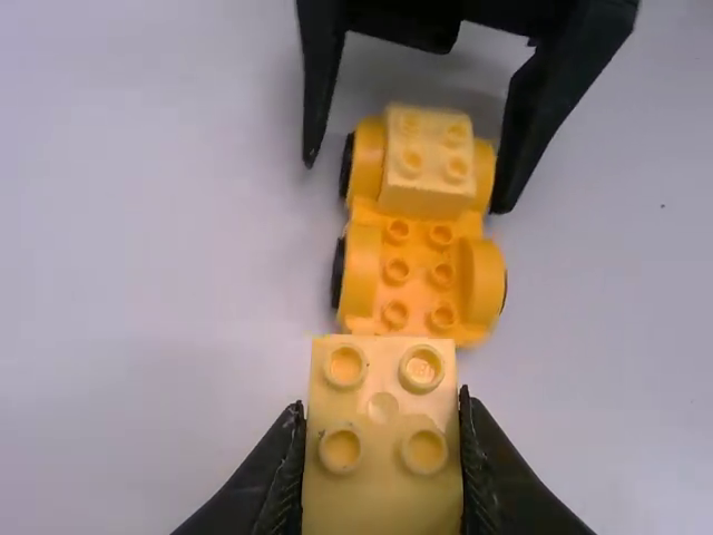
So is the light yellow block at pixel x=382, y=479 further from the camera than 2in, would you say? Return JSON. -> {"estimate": true}
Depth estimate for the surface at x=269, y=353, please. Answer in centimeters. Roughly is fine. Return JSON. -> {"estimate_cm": 16}
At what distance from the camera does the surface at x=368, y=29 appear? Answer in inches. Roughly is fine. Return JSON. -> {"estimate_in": 8}
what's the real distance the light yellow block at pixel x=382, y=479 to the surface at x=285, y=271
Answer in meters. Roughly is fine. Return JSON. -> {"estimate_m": 0.10}
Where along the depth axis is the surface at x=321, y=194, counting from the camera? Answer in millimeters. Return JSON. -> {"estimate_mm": 187}
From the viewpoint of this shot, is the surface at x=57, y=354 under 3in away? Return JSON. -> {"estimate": false}
